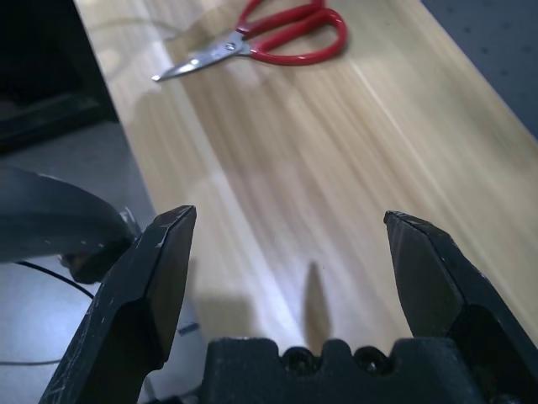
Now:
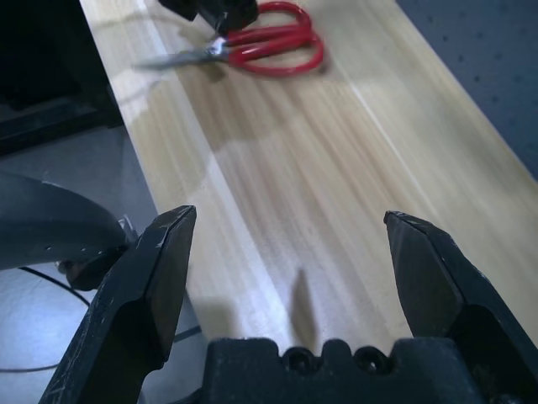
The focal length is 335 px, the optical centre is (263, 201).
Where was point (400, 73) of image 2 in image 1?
[402, 48]
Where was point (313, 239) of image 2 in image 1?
[313, 223]
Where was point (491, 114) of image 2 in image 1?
[500, 87]
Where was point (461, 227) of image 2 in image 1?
[469, 207]
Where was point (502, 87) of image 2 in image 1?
[512, 57]
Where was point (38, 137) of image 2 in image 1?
[41, 133]
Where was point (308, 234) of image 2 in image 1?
[307, 218]
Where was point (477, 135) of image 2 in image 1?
[486, 110]
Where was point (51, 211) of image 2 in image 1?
[49, 203]
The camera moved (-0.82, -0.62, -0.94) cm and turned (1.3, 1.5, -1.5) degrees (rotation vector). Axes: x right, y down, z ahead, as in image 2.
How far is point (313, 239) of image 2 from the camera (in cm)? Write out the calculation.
Same point in image 1: (313, 223)
Lens distortion: small
Without the rotation = (313, 223) rotated by (-1.3, -1.5, 1.5) degrees = (303, 232)
Shift in x = 303 - 313 = -10 px
Pixels from centre = 303 - 263 = 40 px
Depth = (focal length × move right - pixels from centre × move ahead) / shift = (335 × (-0.82) - 40 × (-0.94)) / (-10) = (-274.7 - (-37.6)) / (-10) = -237.1 / (-10) = 23.7 cm
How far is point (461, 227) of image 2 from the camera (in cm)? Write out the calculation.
Same point in image 1: (469, 207)
Lens distortion: small
Without the rotation = (469, 207) rotated by (-1.3, -1.5, 1.5) degrees = (457, 220)
Shift in y = 220 - 227 = -7 px, too small to triangulate
Estimated depth ≈ 24.4 cm
